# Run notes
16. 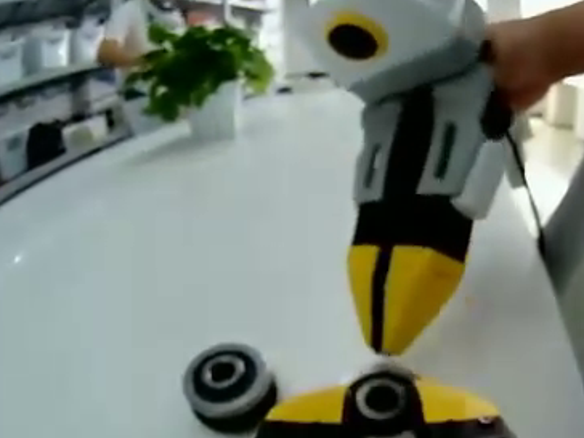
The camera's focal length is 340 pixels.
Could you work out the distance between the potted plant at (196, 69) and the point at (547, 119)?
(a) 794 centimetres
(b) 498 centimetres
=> b
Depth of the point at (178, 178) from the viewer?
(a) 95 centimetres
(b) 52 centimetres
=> b
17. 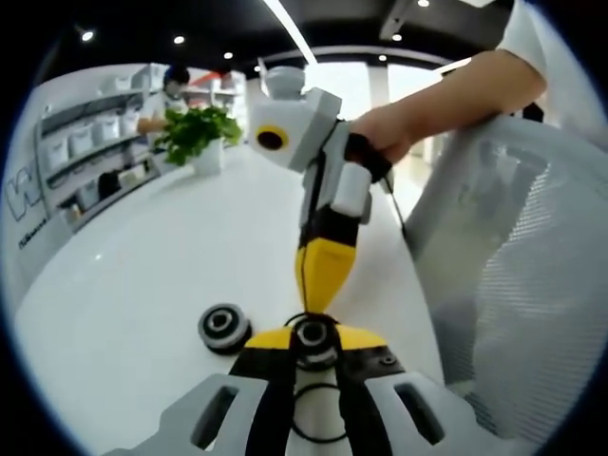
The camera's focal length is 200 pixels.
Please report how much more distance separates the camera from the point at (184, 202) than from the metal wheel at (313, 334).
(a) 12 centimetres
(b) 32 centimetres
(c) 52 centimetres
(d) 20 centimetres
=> b
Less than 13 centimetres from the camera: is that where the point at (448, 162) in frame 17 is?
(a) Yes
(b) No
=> b
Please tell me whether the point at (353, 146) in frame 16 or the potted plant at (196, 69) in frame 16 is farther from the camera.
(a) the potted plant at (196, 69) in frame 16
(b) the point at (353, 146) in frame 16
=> a
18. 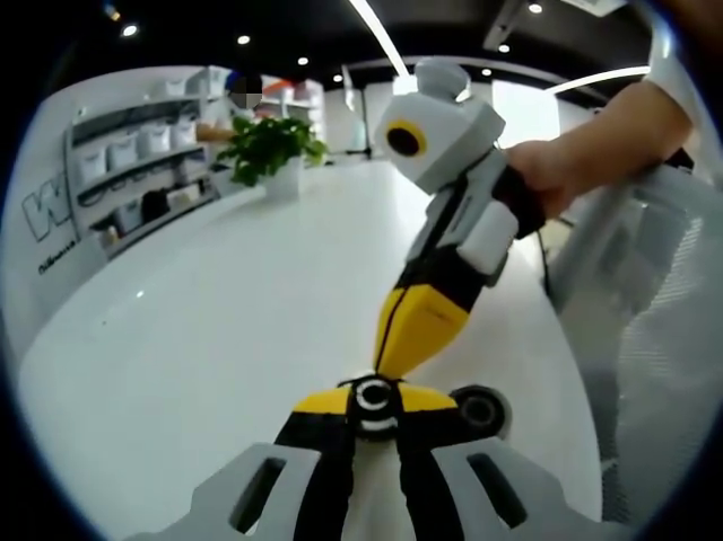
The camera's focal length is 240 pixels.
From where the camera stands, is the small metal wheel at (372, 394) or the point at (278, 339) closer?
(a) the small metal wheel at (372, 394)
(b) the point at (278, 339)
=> a
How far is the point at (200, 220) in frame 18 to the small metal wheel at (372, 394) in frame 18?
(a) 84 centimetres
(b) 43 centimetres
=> a
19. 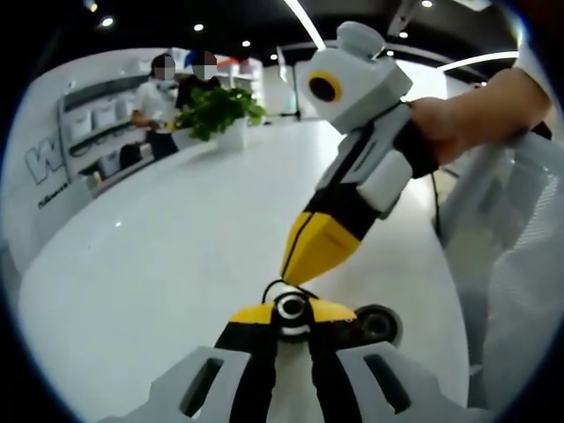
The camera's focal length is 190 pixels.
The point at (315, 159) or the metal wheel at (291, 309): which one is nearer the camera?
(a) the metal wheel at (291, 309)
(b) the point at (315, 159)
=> a
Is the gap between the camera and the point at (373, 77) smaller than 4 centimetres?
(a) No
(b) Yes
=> a
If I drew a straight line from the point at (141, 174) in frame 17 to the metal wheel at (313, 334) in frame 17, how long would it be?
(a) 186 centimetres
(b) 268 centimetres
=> b
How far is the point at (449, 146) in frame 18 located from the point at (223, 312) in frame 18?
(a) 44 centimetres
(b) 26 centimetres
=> b
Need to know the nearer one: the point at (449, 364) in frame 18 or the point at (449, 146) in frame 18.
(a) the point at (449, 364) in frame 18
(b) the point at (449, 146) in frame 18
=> b
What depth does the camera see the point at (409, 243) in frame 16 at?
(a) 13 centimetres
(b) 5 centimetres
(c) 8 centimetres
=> a
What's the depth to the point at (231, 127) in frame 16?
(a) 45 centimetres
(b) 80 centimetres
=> b
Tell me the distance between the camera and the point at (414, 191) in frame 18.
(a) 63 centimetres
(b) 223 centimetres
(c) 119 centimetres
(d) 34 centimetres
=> a
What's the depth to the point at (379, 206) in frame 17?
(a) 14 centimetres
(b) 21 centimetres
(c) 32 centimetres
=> c
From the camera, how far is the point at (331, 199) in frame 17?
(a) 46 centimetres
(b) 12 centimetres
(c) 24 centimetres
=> b
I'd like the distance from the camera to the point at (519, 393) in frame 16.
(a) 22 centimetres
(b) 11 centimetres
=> b
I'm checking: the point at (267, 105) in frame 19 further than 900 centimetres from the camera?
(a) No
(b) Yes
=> a
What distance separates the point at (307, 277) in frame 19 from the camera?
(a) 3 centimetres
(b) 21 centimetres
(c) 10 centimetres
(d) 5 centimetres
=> c
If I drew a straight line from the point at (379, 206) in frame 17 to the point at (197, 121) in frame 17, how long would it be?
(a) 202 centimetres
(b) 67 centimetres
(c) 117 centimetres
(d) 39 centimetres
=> b
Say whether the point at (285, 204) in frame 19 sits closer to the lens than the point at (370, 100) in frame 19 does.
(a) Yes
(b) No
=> b
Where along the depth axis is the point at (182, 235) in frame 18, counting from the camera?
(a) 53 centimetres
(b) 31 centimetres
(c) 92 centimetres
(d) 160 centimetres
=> a
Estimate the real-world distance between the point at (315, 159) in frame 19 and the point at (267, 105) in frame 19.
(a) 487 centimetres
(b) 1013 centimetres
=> a
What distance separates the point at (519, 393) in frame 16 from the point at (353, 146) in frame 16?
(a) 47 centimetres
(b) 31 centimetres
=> a
